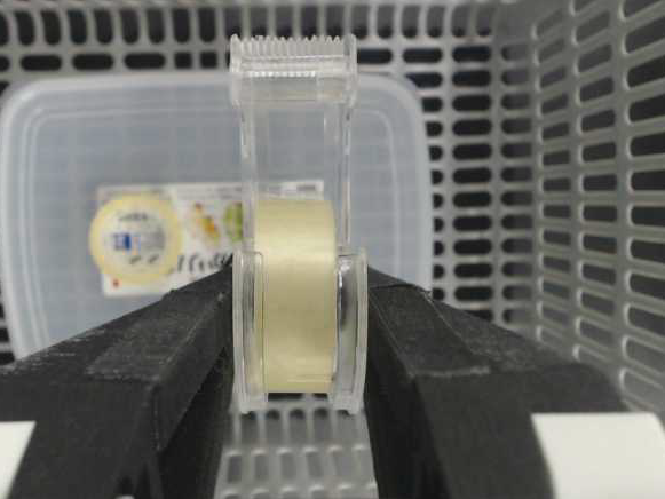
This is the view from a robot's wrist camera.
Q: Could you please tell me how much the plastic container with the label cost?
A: Sorry, the photo can't show its price.
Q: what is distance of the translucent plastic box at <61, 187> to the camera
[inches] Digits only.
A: 13.5
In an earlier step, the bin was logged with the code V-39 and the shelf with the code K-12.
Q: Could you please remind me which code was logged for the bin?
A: The bin's code was V-39.
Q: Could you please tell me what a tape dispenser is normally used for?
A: It is normally used to hold a roll of tape and cut off pieces of it.
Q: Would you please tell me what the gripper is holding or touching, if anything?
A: A clear tape dispenser with yellowish tape.
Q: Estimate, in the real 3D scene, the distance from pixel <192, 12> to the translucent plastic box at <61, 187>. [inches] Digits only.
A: 5.3
